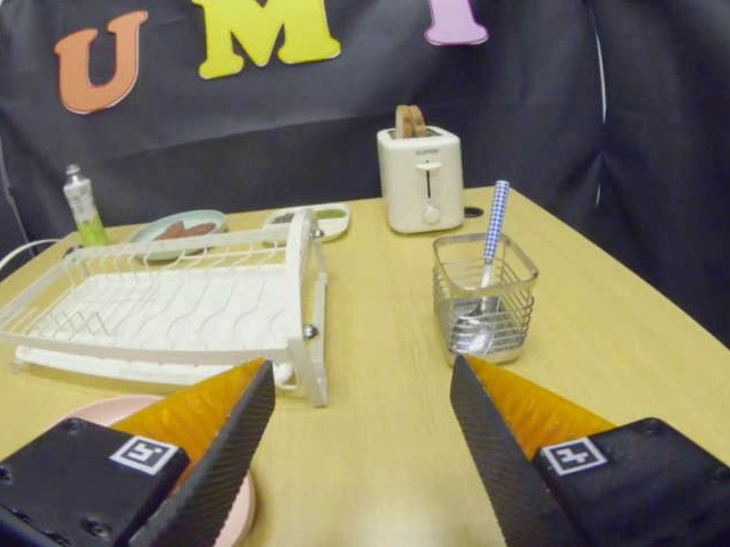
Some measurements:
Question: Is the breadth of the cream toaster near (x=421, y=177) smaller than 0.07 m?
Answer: nope

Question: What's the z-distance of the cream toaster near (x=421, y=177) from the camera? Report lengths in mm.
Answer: 544 mm

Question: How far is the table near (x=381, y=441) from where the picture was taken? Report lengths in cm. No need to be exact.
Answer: 22 cm

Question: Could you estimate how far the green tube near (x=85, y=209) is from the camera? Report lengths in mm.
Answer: 557 mm

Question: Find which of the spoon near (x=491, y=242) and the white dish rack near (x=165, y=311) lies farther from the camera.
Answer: the white dish rack

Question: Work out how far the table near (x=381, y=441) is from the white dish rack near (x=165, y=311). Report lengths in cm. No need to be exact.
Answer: 31 cm

